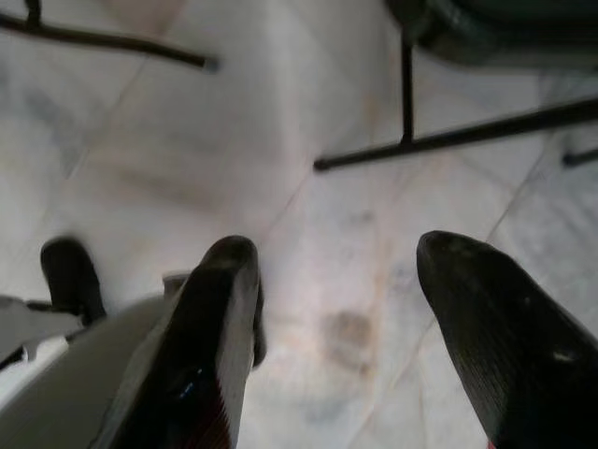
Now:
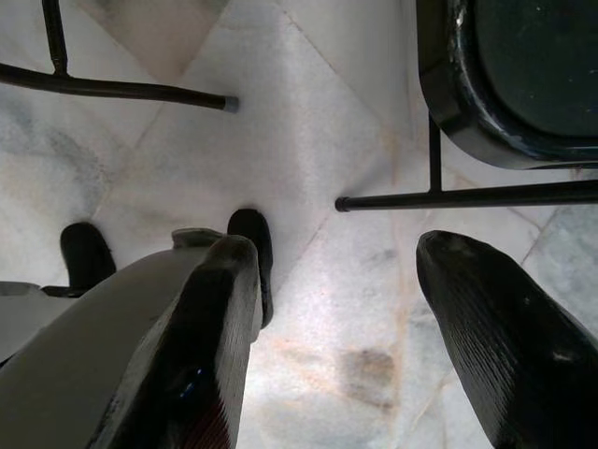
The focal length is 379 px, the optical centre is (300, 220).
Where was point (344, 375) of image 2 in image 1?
[321, 338]
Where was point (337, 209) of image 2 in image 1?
[315, 169]
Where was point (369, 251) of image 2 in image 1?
[347, 213]
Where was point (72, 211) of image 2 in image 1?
[49, 171]
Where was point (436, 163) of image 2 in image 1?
[408, 111]
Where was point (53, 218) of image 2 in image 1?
[28, 182]
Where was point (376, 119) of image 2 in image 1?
[354, 82]
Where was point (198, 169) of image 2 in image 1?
[177, 130]
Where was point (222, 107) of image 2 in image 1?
[202, 66]
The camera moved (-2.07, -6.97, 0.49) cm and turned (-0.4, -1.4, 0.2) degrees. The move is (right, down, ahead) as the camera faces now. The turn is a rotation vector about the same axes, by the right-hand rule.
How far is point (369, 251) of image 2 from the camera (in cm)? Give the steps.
In image 1: (347, 213)
Lens distortion: small
Corrected for the turn = (347, 213) rotated by (0.4, 1.4, -0.2) degrees = (356, 210)
Parallax in y = 210 - 251 = -41 px
Pixels from centre = 210 - 220 = -10 px
Depth = (focal length × move down - pixels from centre × move ahead) / parallax = (379 × (-6.97) - (-10) × 0.49) / (-41) = (-2641.63 - (-4.9)) / (-41) = -2636.73 / (-41) = 64.3 cm
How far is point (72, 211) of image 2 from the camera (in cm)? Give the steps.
In image 1: (49, 171)
Lens distortion: small
Corrected for the turn = (49, 171) rotated by (0.4, 1.4, -0.2) degrees = (62, 170)
Parallax in y = 170 - 211 = -41 px
Pixels from centre = 170 - 220 = -50 px
Depth = (focal length × move down - pixels from centre × move ahead) / parallax = (379 × (-6.97) - (-50) × 0.49) / (-41) = (-2641.63 - (-24.5)) / (-41) = -2617.13 / (-41) = 63.8 cm
